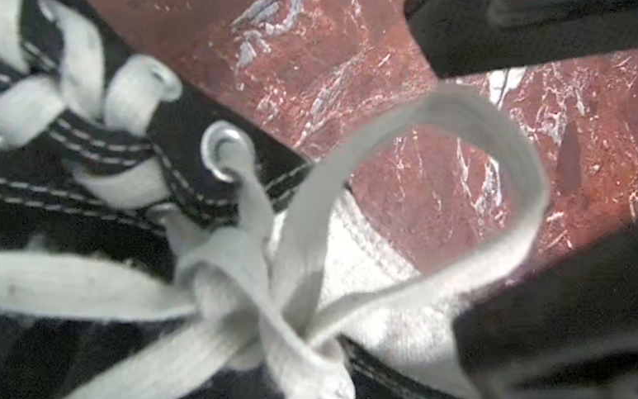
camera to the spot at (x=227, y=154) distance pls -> 3.7 in.
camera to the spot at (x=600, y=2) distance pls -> 3.8 in.
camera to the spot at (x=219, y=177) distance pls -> 3.6 in.
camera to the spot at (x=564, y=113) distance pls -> 8.9 in.
